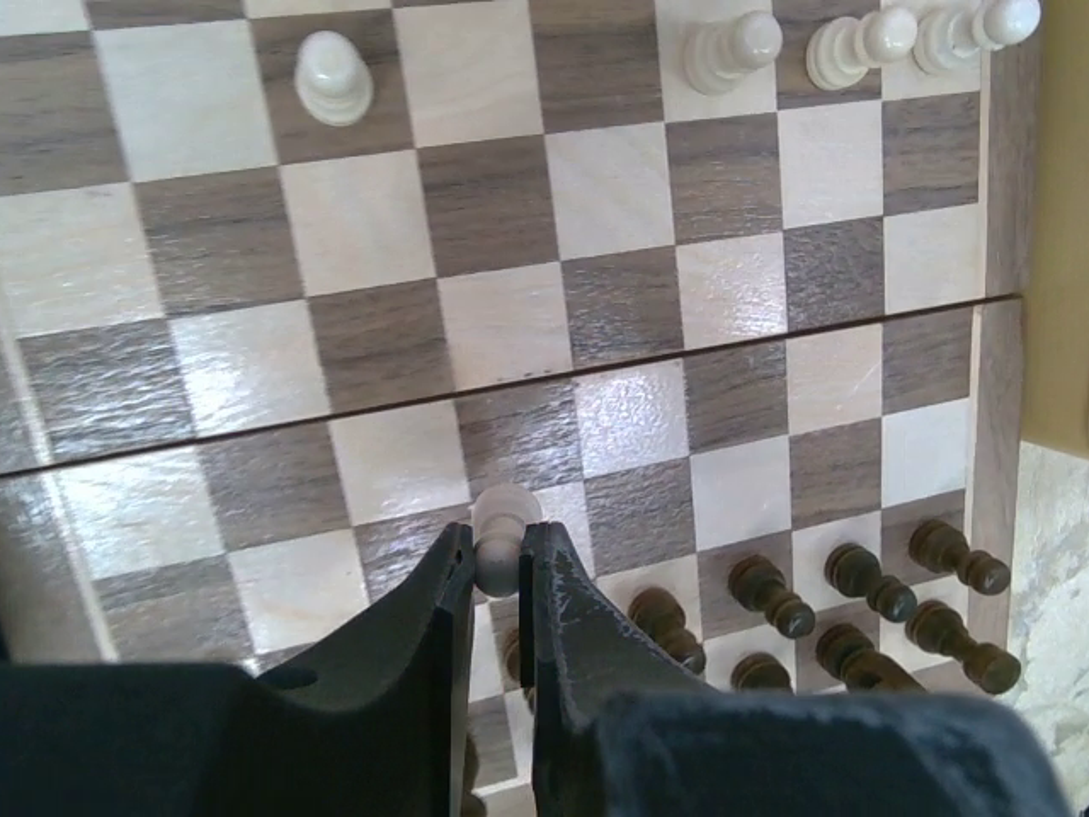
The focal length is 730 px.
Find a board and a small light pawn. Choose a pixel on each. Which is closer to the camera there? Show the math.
Board: pixel (382, 341), depth ≈ 17.6 cm
Small light pawn: pixel (507, 519), depth ≈ 15.3 cm
Depths: 15.3 < 17.6
Closer: small light pawn
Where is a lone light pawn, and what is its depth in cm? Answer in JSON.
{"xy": [332, 77], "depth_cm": 13.6}
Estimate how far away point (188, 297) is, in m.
0.163
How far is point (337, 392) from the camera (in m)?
0.176
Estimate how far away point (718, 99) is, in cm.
18.1
